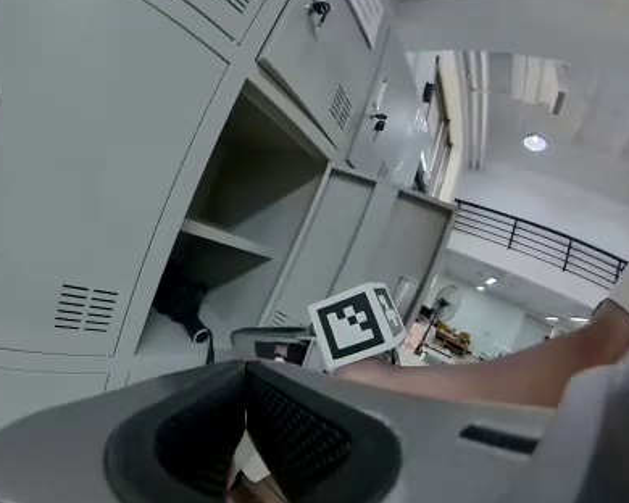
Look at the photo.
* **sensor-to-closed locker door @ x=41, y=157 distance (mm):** 119
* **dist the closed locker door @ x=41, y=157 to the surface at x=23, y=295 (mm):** 147
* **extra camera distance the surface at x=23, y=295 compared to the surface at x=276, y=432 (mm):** 47
